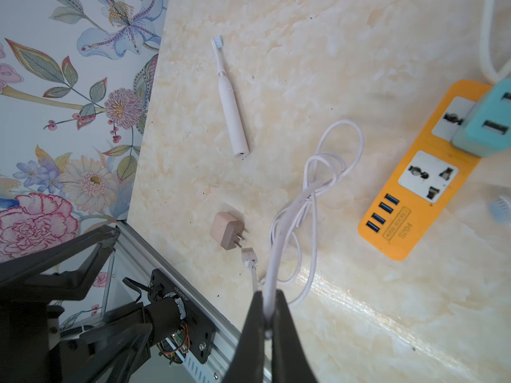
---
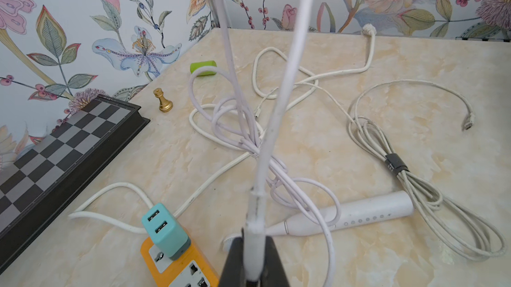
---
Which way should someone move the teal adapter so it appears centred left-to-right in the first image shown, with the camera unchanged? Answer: Left.
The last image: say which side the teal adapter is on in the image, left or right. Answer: Left.
